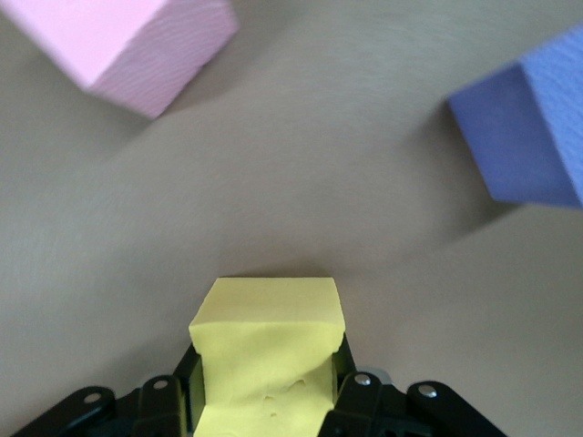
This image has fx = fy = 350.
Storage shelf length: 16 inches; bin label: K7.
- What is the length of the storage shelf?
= The storage shelf is 16 inches long.
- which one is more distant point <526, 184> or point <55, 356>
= point <55, 356>
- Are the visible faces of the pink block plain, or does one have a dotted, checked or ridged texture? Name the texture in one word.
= Ridged
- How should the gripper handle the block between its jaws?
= Squeeze it gently, because it looks like soft foam that could dent or tear.
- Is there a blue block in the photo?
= Yes, there is.
